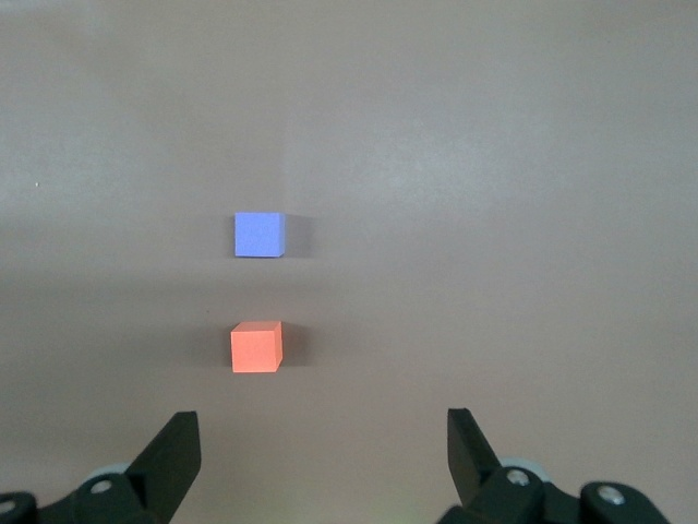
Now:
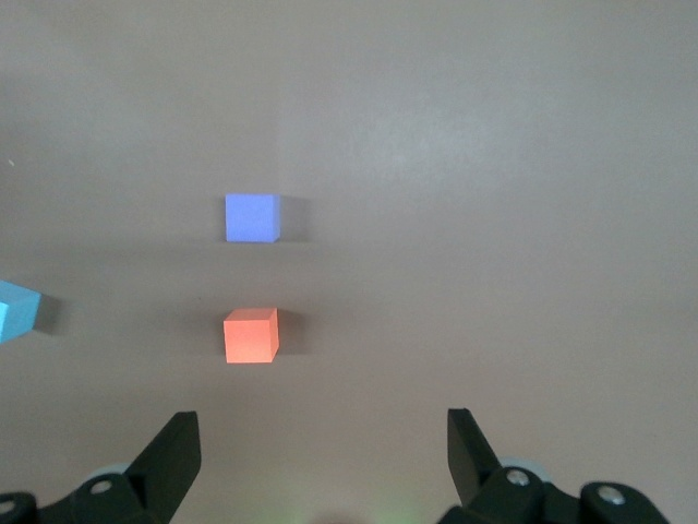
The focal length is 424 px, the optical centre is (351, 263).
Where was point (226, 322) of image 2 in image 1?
[233, 333]
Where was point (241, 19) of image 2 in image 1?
[252, 55]
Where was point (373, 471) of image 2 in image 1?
[373, 481]
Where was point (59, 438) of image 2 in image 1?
[68, 448]
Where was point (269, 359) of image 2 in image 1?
[274, 369]
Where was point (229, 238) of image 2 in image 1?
[238, 253]
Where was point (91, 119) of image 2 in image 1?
[112, 144]
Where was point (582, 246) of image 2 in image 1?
[569, 261]
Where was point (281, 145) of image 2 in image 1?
[287, 168]
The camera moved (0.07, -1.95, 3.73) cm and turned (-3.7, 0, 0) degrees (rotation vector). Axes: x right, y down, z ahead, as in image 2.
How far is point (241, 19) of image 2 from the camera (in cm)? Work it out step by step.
In image 1: (252, 55)
Lens distortion: small
Without the rotation = (252, 55) rotated by (3.7, 0, 0) degrees = (249, 20)
Shift in x = 249 - 241 = 8 px, too small to triangulate
Depth by eye ~ 54.5 cm
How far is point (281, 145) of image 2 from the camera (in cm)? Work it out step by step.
In image 1: (287, 168)
Lens distortion: small
Without the rotation = (287, 168) rotated by (3.7, 0, 0) degrees = (286, 139)
Shift in y = 139 - 145 = -6 px, too small to triangulate
Depth by eye ~ 57.5 cm
